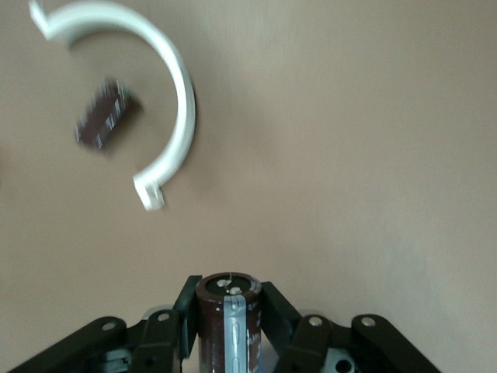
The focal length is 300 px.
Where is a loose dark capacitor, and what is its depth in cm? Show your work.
Location: (107, 116)
Endpoints: (83, 145), (123, 87)
Span in the image = √((123 − 83)² + (145 − 87)²) = 70 px
True span ≈ 6.5 cm
Depth = focal length × true span / span in the image = 300 × 6.5 / 70 = 27.9 cm
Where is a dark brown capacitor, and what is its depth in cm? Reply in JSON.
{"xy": [227, 315], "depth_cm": 12.6}
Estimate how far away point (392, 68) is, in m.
0.245
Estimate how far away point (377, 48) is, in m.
0.244
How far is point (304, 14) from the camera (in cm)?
24.7
